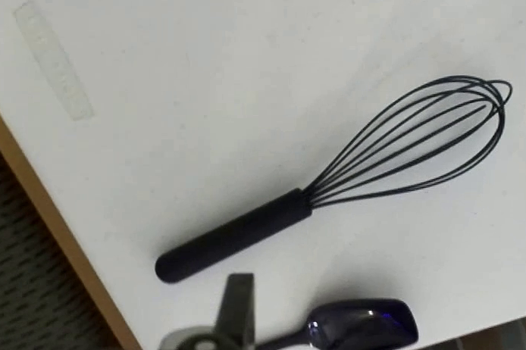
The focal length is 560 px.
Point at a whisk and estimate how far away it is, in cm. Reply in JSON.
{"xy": [453, 106], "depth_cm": 36.9}
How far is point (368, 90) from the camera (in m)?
0.366
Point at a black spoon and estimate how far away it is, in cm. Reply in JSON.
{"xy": [352, 327], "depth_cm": 41.6}
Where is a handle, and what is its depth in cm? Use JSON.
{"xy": [285, 210], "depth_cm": 38.0}
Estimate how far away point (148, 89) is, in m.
0.368
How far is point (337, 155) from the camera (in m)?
0.384
